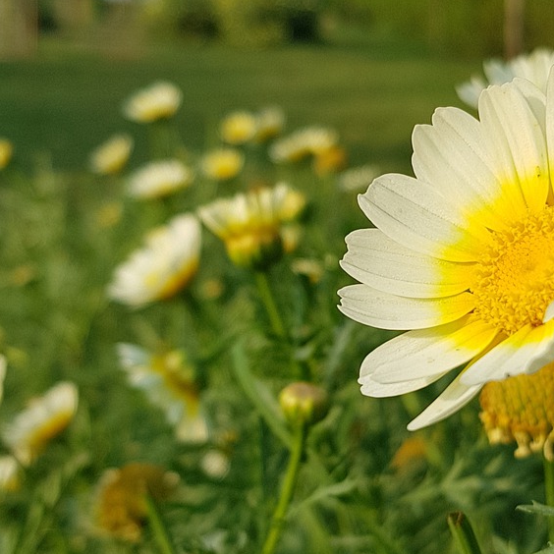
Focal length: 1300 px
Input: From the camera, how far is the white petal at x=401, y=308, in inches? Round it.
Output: 8
